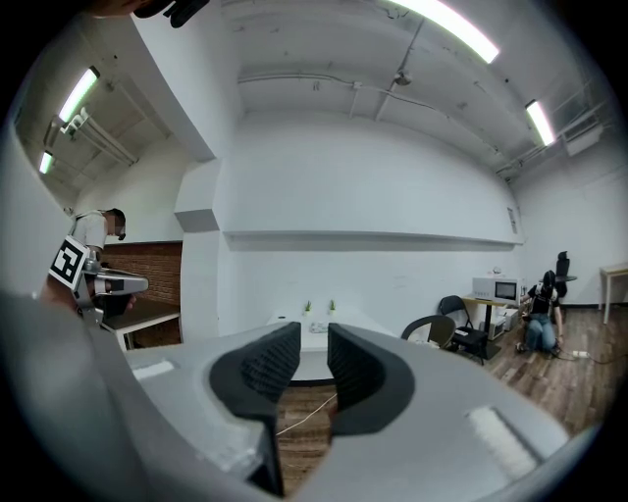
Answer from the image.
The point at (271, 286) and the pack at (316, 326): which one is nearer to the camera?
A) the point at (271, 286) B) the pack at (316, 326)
B) the pack at (316, 326)
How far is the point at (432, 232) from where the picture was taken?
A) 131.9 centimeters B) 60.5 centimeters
A) 131.9 centimeters
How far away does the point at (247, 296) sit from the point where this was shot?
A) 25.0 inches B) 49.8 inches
B) 49.8 inches
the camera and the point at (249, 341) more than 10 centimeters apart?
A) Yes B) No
B) No
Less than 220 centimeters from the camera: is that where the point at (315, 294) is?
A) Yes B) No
A) Yes
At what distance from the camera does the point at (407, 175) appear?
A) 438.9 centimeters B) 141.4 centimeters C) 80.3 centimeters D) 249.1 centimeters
B) 141.4 centimeters
